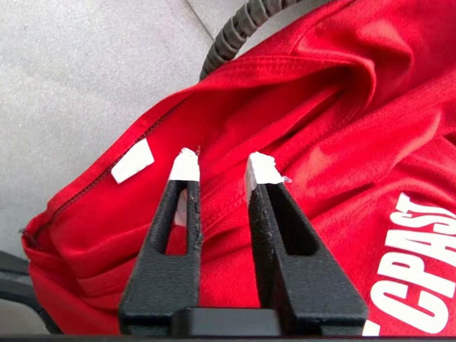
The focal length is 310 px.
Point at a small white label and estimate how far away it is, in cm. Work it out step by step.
Location: (133, 161)
Edge pixels: (111, 174), (150, 149)
Apparent size = sqrt((150 - 111)**2 + (174 - 149)**2) = 46 px
Actual size ~ 2.8 cm
Distance = focal length * actual size / apparent size = 310 * 2.8 / 46 = 18.9 cm
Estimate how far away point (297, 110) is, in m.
0.144
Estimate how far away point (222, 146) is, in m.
0.154
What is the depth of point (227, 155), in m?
0.148
